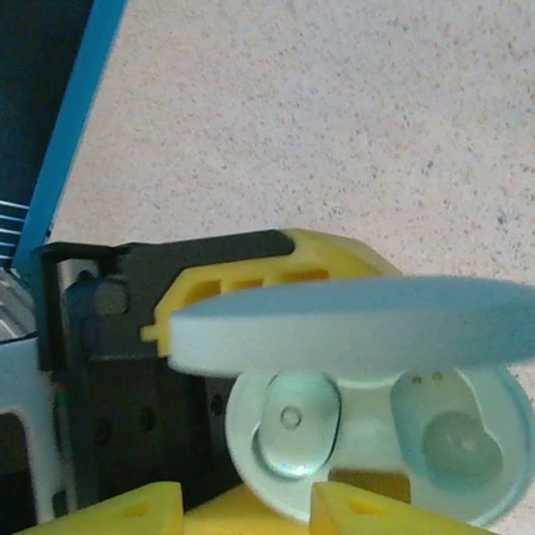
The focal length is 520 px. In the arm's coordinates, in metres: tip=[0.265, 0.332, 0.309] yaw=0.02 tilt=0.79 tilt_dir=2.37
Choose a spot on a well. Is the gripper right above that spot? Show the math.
Well: at (461, 444)
Spot straight below the gripper: (291, 488)
Error right in the image ~ 0.031 m
Error up in the image ~ 0.010 m
Image right, in the arm's axes = (cos(yaw), sin(yaw)) = (cos(0.02), sin(0.02)) = (1.000, 0.020)
Image up, in the arm's axes = (-sin(yaw), cos(yaw)) = (-0.020, 1.000)
Move = error right * image right + error up * image up = 0.031 * (1.000, 0.020) + 0.010 * (-0.020, 1.000) = (0.031, 0.011) m
New position = tip + move = (0.265, 0.332) + (0.031, 0.011) = (0.296, 0.343) m
Distance to move = sqrt(0.031**2 + 0.011**2) = 0.033 m
Lined up (within 0.02 m)? 0.033 >= 0.02, so no
